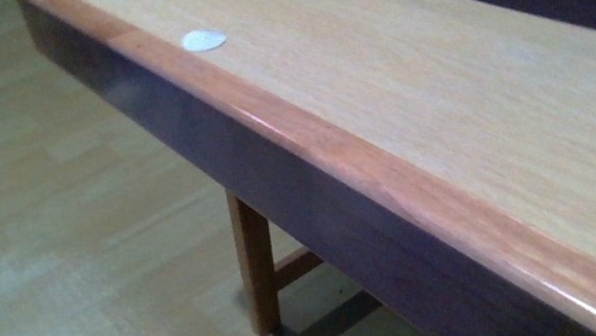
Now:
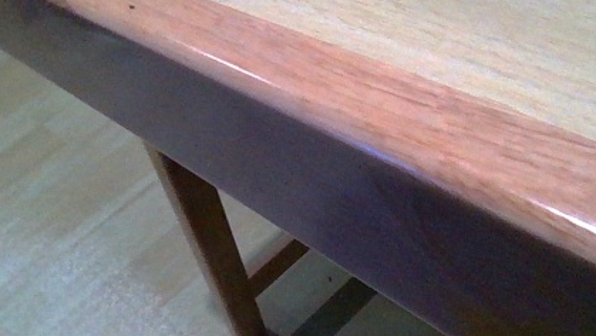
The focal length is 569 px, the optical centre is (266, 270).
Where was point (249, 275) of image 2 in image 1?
[275, 274]
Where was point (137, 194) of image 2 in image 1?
[183, 206]
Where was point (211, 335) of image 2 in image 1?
[232, 324]
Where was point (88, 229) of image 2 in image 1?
[136, 230]
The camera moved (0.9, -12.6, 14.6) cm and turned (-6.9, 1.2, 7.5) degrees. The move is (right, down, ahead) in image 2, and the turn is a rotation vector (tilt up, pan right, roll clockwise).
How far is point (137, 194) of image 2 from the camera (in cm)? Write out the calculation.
In image 1: (183, 206)
Lens distortion: small
Corrected for the turn = (183, 206) rotated by (6.9, -1.2, -7.5) degrees = (157, 148)
Shift in y = 148 - 194 = -46 px
Pixels from centre = 148 - 270 = -122 px
Depth = (focal length · move down - pixels from centre · move ahead) / shift = (569 · (-12.6) - (-122) · 14.6) / (-46) = (-7169.4 - (-1781.2)) / (-46) = -5388.2 / (-46) = 117.1 cm
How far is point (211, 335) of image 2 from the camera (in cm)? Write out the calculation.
In image 1: (232, 324)
Lens distortion: small
Corrected for the turn = (232, 324) rotated by (6.9, -1.2, -7.5) degrees = (223, 260)
Shift in y = 260 - 335 = -75 px
Pixels from centre = 260 - 270 = -10 px
Depth = (focal length · move down - pixels from centre · move ahead) / shift = (569 · (-12.6) - (-10) · 14.6) / (-75) = (-7169.4 - (-146)) / (-75) = -7023.4 / (-75) = 93.6 cm
